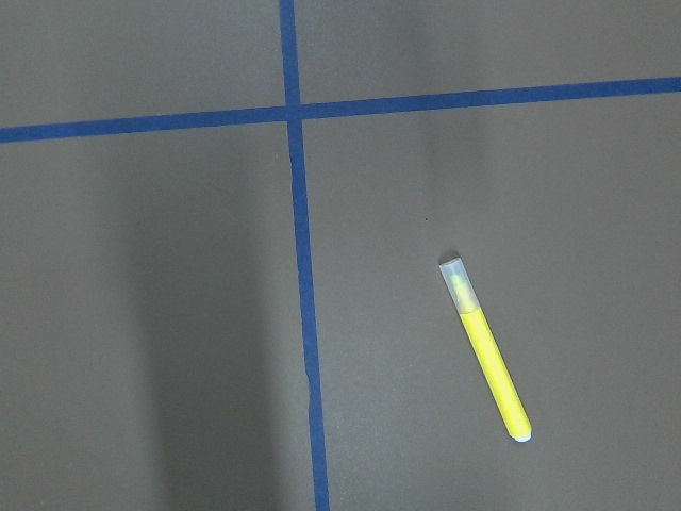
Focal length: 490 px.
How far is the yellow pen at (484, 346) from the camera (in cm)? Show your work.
True size ≈ 14.0 cm
Opposite edges: (449, 260), (524, 441)
Apparent size = √((524 - 449)² + (441 - 260)²) = 196 px
Depth = focal length · true size / apparent size = 490 · 14.0 / 196 = 35.0 cm
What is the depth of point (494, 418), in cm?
35.2
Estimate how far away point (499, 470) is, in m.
0.355
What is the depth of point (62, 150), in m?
0.341
